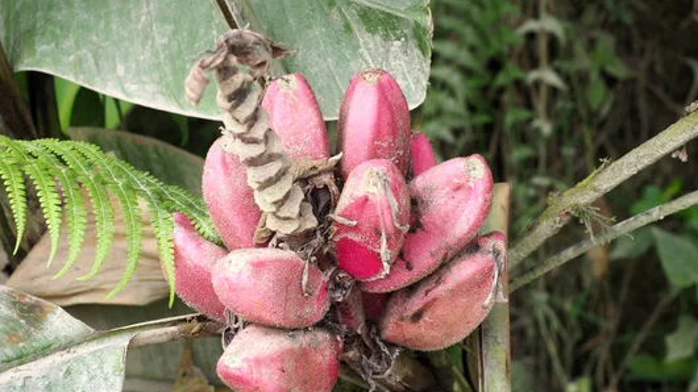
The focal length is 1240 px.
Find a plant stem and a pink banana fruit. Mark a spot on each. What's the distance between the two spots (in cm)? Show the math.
Plant stem: at (657, 213), depth: about 57.9 cm
Pink banana fruit: at (440, 219), depth: about 53.0 cm
Gap across the image: about 10.3 cm
Depth gap = 57.9 - 53.0 = 4.9 cm
Total distance = sqrt(gap across the image^2 + depth gap^2) = sqrt(10.3^2 + 4.9^2) = 11.4 cm
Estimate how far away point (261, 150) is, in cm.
47.4
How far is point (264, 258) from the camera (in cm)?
50.7
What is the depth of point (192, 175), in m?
0.719
